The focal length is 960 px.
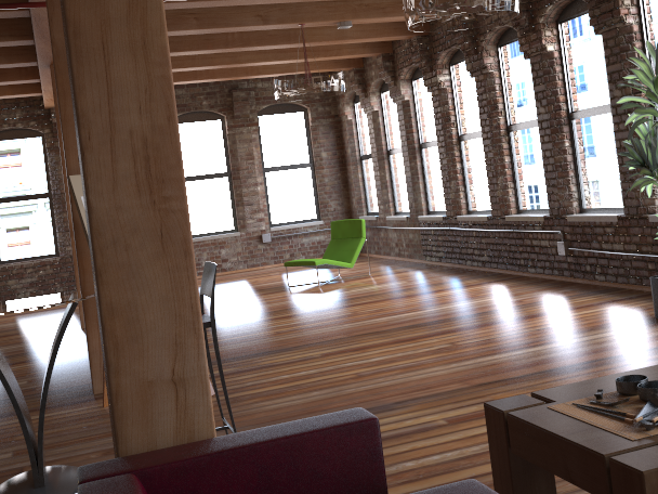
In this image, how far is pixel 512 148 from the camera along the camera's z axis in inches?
436

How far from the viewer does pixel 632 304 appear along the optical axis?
310 inches

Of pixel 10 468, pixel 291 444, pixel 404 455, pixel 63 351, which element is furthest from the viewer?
pixel 63 351

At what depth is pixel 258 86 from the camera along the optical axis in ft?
55.1

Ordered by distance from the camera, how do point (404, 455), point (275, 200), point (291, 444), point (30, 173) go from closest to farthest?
point (291, 444) < point (404, 455) < point (30, 173) < point (275, 200)

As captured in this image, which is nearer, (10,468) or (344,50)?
(10,468)

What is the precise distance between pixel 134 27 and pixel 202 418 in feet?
3.95

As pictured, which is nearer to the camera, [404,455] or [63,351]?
[404,455]

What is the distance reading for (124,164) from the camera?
2933mm

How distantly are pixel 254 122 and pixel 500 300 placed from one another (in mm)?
8602

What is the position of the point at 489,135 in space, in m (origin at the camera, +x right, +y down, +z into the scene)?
(1.91, -1.31, 11.22)

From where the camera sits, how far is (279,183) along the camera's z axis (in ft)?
56.2

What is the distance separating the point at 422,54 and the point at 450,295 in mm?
3904

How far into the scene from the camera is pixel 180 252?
9.79 ft

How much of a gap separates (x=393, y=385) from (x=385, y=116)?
9623 mm

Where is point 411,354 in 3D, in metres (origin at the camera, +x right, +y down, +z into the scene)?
(0.61, 0.78, 7.06)

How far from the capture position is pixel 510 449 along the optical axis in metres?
2.96

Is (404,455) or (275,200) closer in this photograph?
(404,455)

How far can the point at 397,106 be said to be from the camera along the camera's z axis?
1418 centimetres

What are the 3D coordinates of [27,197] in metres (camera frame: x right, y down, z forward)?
(-4.87, -0.82, 16.05)

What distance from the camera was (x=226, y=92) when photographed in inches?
655

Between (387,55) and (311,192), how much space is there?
402cm

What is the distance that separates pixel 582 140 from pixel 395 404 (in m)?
4.89
